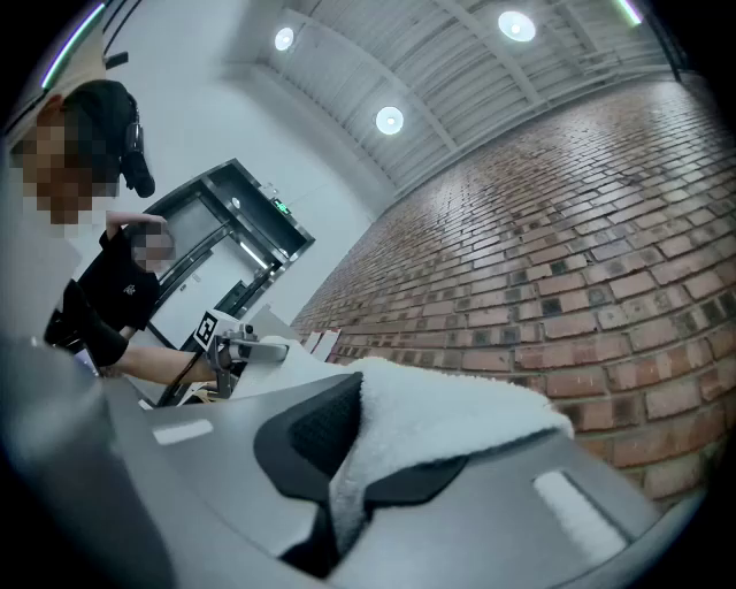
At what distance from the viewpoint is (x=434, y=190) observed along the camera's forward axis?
6.751 ft

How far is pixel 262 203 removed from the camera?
2.388 metres

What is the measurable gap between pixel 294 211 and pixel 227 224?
113.2 centimetres

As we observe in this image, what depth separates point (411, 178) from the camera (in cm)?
422.1

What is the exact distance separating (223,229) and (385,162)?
4.295 m

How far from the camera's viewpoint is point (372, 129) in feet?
11.608

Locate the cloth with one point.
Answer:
[432,420]

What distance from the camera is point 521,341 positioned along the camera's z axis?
11.90 inches

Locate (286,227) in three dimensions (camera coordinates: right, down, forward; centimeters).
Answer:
(-133.7, -103.6, 257.7)

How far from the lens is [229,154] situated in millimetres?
2057

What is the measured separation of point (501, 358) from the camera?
31.3 cm

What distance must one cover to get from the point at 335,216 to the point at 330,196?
0.522m

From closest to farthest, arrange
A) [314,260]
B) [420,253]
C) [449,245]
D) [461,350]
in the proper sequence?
[461,350]
[449,245]
[420,253]
[314,260]

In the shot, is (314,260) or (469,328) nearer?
(469,328)

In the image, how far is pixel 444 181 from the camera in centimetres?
210.0

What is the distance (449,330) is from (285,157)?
160.36 inches

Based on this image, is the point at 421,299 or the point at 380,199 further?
the point at 380,199

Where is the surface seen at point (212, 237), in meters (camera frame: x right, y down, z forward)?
(-2.192, -0.746, 1.879)
